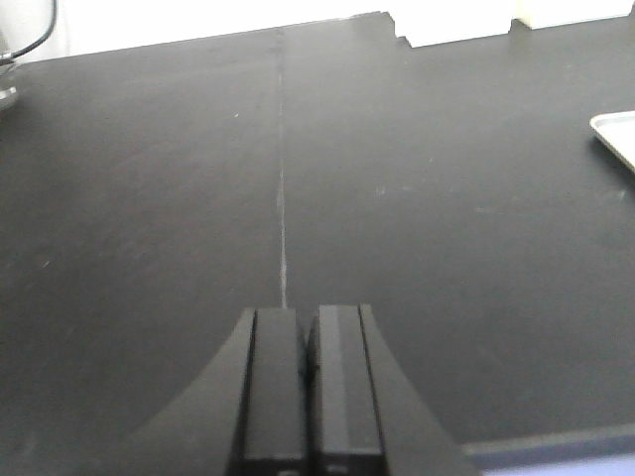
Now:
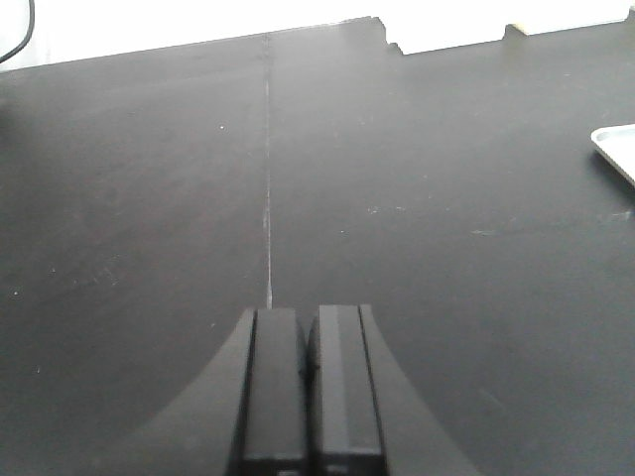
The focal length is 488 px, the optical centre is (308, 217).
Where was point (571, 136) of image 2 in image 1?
[572, 122]
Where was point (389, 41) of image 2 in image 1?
[398, 34]
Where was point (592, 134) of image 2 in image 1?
[591, 120]
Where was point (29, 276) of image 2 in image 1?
[58, 248]
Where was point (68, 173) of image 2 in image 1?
[91, 156]
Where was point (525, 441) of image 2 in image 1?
[519, 391]
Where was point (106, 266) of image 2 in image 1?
[130, 240]
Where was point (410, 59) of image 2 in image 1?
[418, 51]
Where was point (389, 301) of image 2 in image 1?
[395, 271]
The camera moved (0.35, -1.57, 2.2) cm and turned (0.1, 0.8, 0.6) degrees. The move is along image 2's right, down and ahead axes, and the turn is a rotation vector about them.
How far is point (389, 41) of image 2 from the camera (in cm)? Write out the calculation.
Same point in image 1: (398, 34)
Lens distortion: small
Without the rotation = (398, 34) rotated by (-0.1, -0.8, -0.6) degrees = (389, 35)
Shift in y = 35 − 41 = -6 px, too small to triangulate
Depth by eye ≈ 66.8 cm
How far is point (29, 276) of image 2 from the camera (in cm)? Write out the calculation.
Same point in image 1: (58, 248)
Lens distortion: small
Without the rotation = (58, 248) rotated by (-0.1, -0.8, -0.6) degrees = (50, 252)
Shift in y = 252 − 276 = -24 px
Pixels from centre = 252 − 217 = 35 px
Depth = (focal length × move down − pixels from centre × move ahead) / shift = (488 × (-1.57) − 35 × 2.2) / (-24) = (-766.16 − 77) / (-24) = -843.16 / (-24) = 35.1 cm
